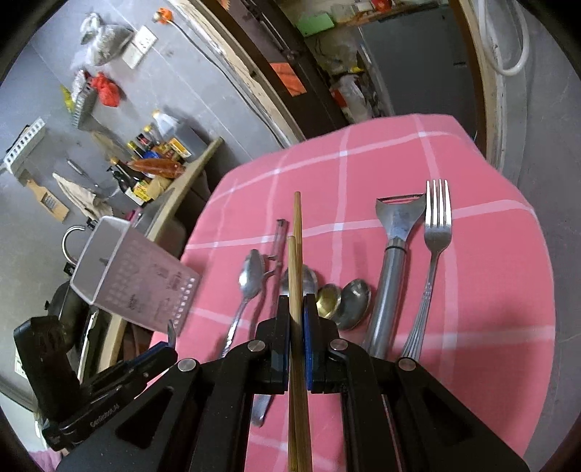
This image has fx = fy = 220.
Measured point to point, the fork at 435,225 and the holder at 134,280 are 32.4 centimetres apart.
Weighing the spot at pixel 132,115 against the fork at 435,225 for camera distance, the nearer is the fork at 435,225.
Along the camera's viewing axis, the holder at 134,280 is 22.3 centimetres out.
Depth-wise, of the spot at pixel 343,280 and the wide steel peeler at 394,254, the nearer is the wide steel peeler at 394,254.
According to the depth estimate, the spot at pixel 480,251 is 12.2 centimetres from the camera.
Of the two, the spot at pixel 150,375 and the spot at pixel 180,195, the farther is the spot at pixel 180,195.
